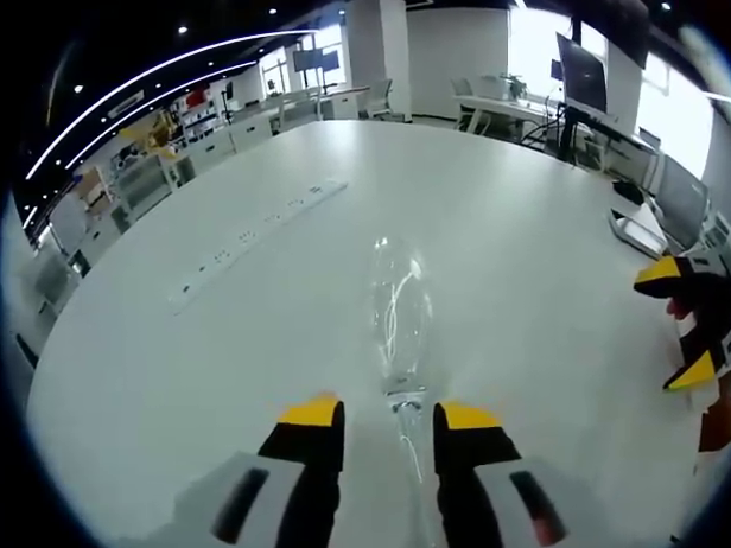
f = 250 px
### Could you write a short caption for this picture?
A gripper with yellow-tipped fingers reaches toward a clear glass lying on a white table.

### How far is the round white table near (x=520, y=263) from where the picture was taken, in millimetres?
211 millimeters

### For the log: distance between the round white table near (x=520, y=263) and the long white power strip near (x=253, y=234), in millimetres?
317 millimeters

### From where this photo was taken, how far away is the surface at (x=306, y=465), in millimetres?
58 millimeters

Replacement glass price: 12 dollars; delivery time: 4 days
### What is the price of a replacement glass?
12 dollars

### Compute the depth of the long white power strip near (x=253, y=234) in camera coordinates. (in millimetres)
305 millimeters

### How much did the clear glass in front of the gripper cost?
I can't tell its price from the photo.

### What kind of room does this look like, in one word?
Office

